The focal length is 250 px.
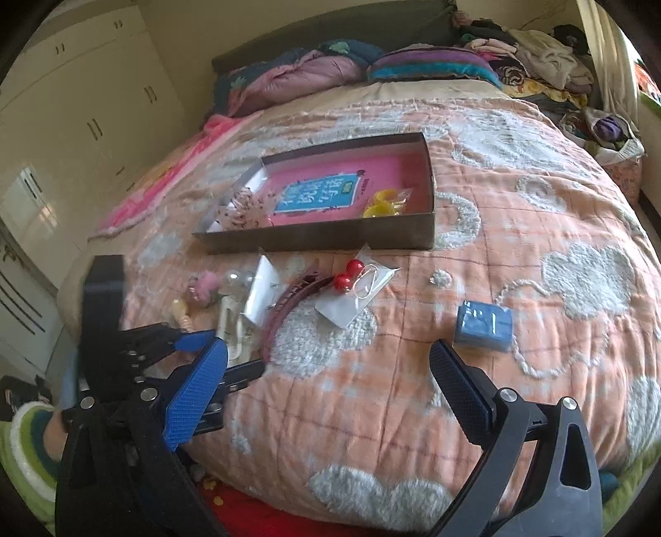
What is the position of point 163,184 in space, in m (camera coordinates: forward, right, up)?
(0.708, -0.571, 0.299)

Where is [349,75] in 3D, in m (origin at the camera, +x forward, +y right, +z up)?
(1.027, 0.110, 1.015)

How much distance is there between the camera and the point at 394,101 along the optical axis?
1.960 feet

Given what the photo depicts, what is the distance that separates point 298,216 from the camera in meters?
0.32

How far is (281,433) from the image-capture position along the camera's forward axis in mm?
165

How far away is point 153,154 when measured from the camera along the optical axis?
1939 mm

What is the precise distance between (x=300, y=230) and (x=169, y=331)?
0.548 feet

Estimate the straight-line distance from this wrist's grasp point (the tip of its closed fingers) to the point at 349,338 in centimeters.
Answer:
7.4

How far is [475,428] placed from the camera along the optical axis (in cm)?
6.3

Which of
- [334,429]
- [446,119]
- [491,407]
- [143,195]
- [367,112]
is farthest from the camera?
[143,195]

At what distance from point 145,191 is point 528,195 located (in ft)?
3.82

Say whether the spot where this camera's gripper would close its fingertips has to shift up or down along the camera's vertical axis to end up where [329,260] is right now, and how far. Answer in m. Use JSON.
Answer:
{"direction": "up", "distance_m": 0.047}

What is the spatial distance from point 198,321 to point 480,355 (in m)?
0.28

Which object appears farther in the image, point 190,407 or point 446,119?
point 446,119

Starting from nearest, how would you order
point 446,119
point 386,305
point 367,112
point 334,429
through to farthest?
1. point 334,429
2. point 386,305
3. point 446,119
4. point 367,112

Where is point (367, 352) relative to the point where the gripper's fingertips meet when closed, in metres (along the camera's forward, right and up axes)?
(0.058, 0.029, -0.026)

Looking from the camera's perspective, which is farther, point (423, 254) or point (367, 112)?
point (367, 112)

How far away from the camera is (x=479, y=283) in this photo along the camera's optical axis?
0.622ft

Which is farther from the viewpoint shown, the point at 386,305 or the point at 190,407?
the point at 386,305

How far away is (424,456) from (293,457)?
0.10m

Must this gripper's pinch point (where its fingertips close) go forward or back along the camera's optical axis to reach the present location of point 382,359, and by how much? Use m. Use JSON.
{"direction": "forward", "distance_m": 0.050}

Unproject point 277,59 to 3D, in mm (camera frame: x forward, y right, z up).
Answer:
(1047, -293, 1201)

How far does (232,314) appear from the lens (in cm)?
22.8

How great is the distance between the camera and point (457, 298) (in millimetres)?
188

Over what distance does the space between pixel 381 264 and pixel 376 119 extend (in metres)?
0.46

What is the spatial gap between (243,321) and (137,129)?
2.75 metres

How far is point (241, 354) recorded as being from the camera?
0.22 metres
